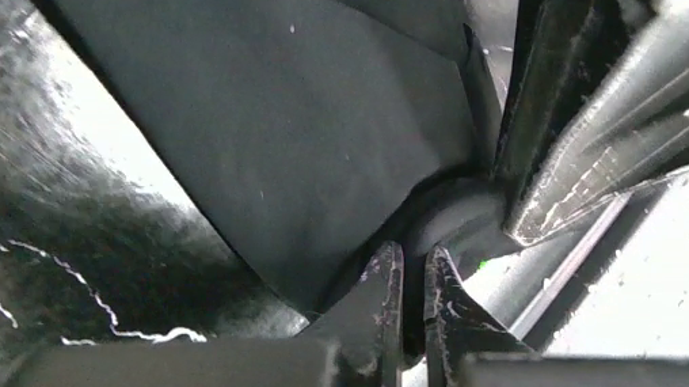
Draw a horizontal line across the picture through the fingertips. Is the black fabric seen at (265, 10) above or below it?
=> above
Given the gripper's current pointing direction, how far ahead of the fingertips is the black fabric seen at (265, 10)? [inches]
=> 1.2 in
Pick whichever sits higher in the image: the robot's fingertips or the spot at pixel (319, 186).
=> the spot at pixel (319, 186)
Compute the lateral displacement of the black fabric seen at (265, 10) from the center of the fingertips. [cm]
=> left 3.6 cm
